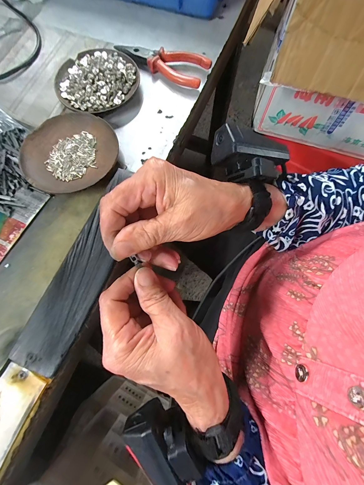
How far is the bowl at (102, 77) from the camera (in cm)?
30.3
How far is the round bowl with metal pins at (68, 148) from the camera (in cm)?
27.1
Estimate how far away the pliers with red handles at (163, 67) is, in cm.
32.0
